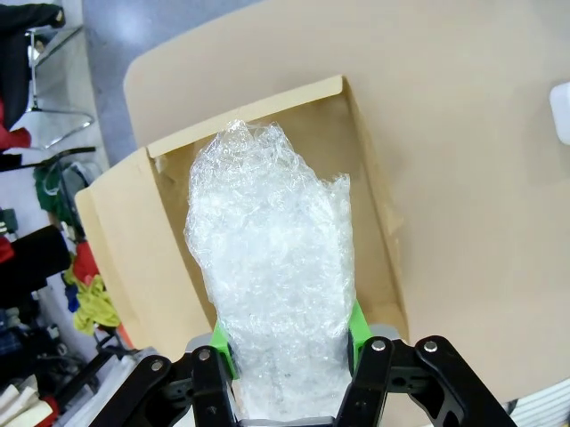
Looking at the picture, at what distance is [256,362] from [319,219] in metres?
0.062

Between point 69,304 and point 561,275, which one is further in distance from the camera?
point 69,304

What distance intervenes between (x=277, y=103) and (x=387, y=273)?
0.219 meters

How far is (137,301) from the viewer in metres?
0.362

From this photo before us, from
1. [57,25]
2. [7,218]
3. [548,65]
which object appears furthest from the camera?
[57,25]

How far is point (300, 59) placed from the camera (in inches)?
12.20

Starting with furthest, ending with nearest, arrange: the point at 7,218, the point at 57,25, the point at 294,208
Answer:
the point at 57,25 > the point at 7,218 > the point at 294,208

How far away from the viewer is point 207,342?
0.386 feet

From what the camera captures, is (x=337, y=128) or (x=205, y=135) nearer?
(x=205, y=135)

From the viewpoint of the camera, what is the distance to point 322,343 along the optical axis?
0.116 meters

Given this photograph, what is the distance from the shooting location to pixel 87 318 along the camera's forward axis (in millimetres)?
1338

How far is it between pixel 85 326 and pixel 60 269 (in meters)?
0.381

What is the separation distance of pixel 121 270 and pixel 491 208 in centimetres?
44.1

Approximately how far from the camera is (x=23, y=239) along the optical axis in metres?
1.016

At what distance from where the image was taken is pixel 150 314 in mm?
349

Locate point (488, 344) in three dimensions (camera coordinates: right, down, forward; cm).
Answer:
(26.2, 16.4, 34.2)

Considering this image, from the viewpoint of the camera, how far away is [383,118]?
0.309 m

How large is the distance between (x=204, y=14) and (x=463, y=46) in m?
1.243

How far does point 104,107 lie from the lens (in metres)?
1.341

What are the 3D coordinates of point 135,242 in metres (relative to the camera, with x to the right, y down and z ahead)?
(-0.163, 0.025, 0.321)

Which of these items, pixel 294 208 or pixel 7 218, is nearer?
pixel 294 208

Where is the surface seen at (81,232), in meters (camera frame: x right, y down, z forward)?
(-0.985, 0.066, 1.331)

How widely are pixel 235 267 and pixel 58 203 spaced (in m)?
1.579
